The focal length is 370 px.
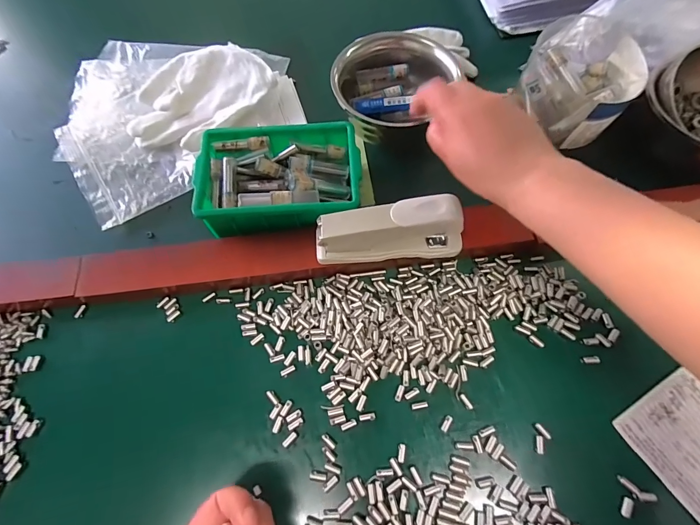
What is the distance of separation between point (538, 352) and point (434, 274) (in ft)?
0.355

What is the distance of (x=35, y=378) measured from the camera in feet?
0.997

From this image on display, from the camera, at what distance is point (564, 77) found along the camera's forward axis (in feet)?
1.169

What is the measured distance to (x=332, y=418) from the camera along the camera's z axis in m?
0.289

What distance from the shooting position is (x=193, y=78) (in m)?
0.407

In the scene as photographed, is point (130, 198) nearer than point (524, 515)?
No

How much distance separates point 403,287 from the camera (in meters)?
0.332

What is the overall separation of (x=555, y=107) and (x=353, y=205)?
223mm

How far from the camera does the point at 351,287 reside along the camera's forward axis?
1.088 ft

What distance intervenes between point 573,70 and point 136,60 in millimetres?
492

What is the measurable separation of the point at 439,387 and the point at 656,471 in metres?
0.165

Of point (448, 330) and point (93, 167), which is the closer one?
point (448, 330)

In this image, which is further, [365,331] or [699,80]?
[699,80]

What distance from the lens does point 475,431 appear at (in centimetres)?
28.6

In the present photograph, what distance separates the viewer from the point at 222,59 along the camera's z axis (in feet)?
1.341

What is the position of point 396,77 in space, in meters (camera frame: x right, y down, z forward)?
(0.051, -0.201, 0.399)

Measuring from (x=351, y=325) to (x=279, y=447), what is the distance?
10.9 centimetres

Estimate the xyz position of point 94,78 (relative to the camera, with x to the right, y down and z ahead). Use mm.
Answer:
(-295, -213, 424)

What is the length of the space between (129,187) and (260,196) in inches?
6.25

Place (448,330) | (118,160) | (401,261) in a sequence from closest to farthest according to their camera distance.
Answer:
(448,330)
(401,261)
(118,160)

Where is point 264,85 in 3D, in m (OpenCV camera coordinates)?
(-0.094, -0.195, 0.404)

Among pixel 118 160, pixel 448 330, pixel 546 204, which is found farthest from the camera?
pixel 118 160

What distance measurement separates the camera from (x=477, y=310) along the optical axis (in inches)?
12.67
